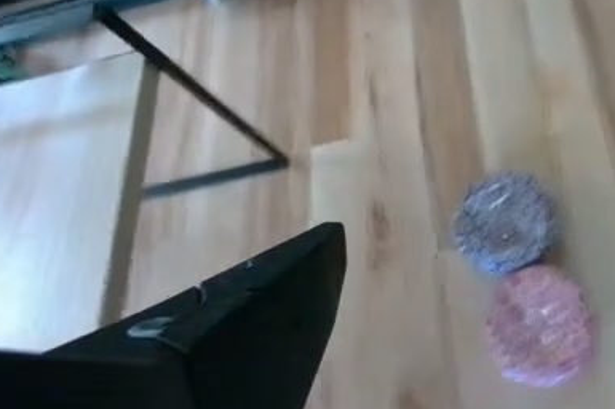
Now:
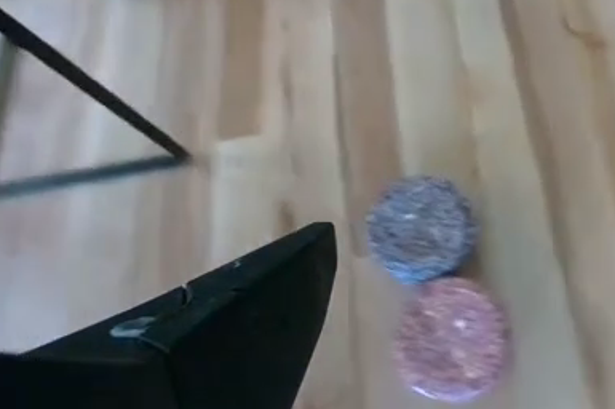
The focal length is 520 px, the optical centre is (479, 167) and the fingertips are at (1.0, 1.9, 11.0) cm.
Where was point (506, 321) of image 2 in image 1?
[592, 309]
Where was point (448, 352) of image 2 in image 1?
[536, 338]
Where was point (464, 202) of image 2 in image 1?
[544, 195]
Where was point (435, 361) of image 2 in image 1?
[524, 347]
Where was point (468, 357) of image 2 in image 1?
[556, 343]
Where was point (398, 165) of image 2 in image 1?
[480, 163]
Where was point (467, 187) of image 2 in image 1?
[547, 181]
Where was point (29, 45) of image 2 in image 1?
[163, 66]
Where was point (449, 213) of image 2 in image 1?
[531, 206]
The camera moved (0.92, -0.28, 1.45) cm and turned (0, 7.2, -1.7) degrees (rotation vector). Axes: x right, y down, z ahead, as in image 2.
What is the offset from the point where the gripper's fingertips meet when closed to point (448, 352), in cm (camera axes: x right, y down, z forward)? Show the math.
Match in image 1: (536, 338)
Lens distortion: small, but the parallax is too slight for a reliable depth
Depth ≈ 26.5 cm
Right of the camera = (x - centre x) × depth / focal length = (448 - 479) × 26.5 / 520 = -1.6 cm
Down from the camera = (y - centre y) × depth / focal length = (352 - 167) × 26.5 / 520 = 9.4 cm
Offset = (right, down, depth) - fingertips = (-1.6, 9.4, 26.5) - (1.0, 1.9, 11.0) = (-2.6, 7.5, 15.5) cm
Would closing now pinch that exact spot? no
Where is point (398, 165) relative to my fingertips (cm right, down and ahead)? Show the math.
Match in image 1: (480, 163)
Lens distortion: small
Corrected for the turn = (480, 163) rotated by (0, -7.2, 1.7) degrees = (414, 162)
Parallax in x = 414 - 398 = 16 px
Pixels from centre = 414 - 479 = -65 px
Depth = (focal length × move right - pixels from centre × move ahead) / parallax = (520 × 0.92 - (-65) × 1.45) / 16 = (478.4 - (-94.25)) / 16 = 572.65 / 16 = 35.8 cm
Right of the camera = (x - centre x) × depth / focal length = (398 - 479) × 35.8 / 520 = -5.6 cm
Down from the camera = (y - centre y) × depth / focal length = (165 - 167) × 35.8 / 520 = -0.1 cm
Offset = (right, down, depth) - fingertips = (-5.6, -0.1, 35.8) - (1.0, 1.9, 11.0) = (-6.6, -2.0, 24.8) cm
Would closing now pinch that exact spot? no
